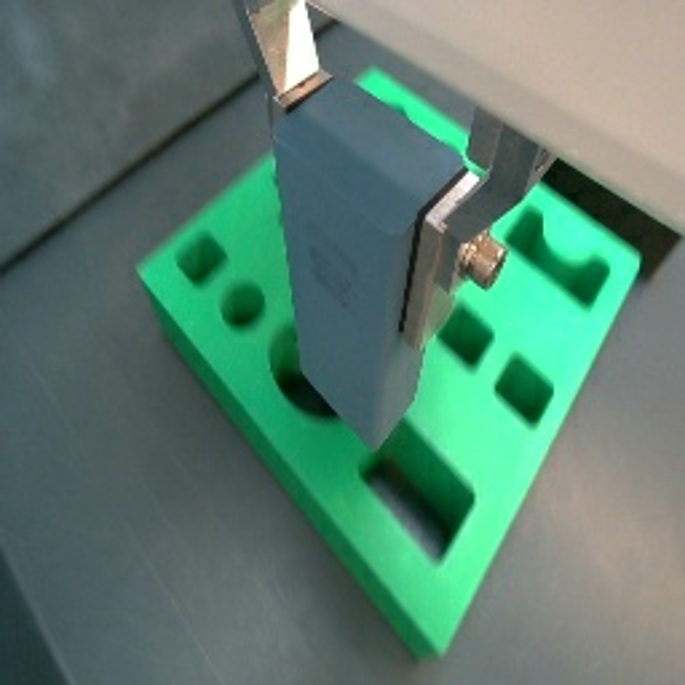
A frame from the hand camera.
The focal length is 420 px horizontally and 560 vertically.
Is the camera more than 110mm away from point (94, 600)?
Yes.
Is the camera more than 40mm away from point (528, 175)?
Yes.
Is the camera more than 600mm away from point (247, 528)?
No.
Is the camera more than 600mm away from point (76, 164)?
No.
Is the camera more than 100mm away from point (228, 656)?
Yes.
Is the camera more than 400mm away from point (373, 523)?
No.
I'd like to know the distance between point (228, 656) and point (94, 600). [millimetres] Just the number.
79
